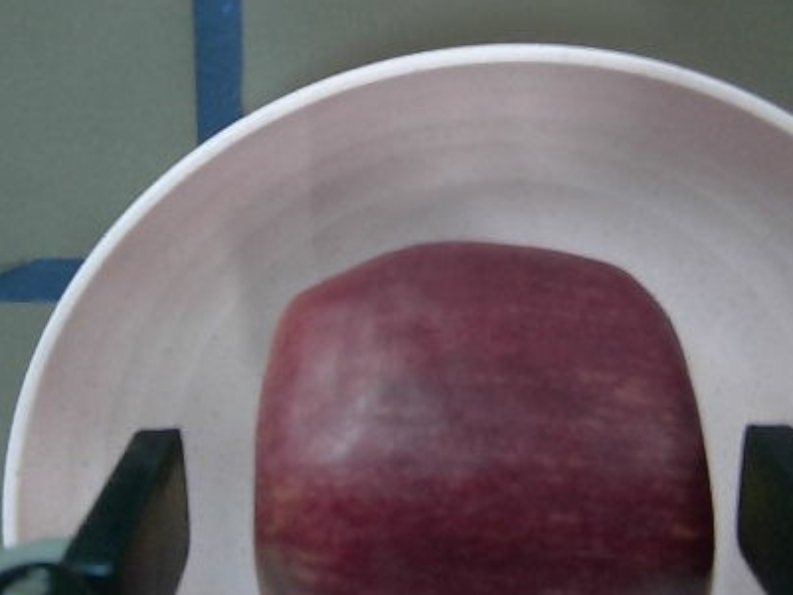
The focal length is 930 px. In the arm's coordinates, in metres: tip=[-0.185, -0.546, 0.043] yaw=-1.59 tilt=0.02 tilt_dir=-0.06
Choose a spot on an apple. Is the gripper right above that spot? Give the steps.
Apple: pixel (489, 471)
Where the gripper would land: (460, 454)
Gap right in the image ≈ 0.002 m
Gap up in the image ≈ 0.014 m
Image right, in the arm's axes = (cos(yaw), sin(yaw)) = (cos(-1.59), sin(-1.59)) = (-0.019, -1.000)
Image up, in the arm's axes = (-sin(yaw), cos(yaw)) = (1.000, -0.019)
Move = gap right × image right + gap up × image up = 0.002 × (-0.019, -1.000) + 0.014 × (1.000, -0.019) = (0.014, -0.002) m
Target = tip + move = (-0.185, -0.546) + (0.014, -0.002) = (-0.171, -0.548) m
Distance to move = √(0.014² + (-0.002)²) = 0.014 m
Lined up (within 0.02 m)? 0.014 < 0.02, so yes
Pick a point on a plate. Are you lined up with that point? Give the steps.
Plate: pixel (536, 137)
Where the gripper would land: (460, 454)
Gap right in the image ≈ 0.016 m
Gap up in the image ≈ 0.051 m
Image right, in the arm's axes = (cos(yaw), sin(yaw)) = (cos(-1.59), sin(-1.59)) = (-0.019, -1.000)
Image up, in the arm's axes = (-sin(yaw), cos(yaw)) = (1.000, -0.019)
Move = gap right × image right + gap up × image up = 0.016 × (-0.019, -1.000) + 0.051 × (1.000, -0.019) = (0.051, -0.017) m
Target = tip + move = (-0.185, -0.546) + (0.051, -0.017) = (-0.134, -0.563) m
Distance to move = √(0.051² + (-0.017)²) = 0.054 m
Lined up (within 0.02 m)? 0.054 ≥ 0.02, so no
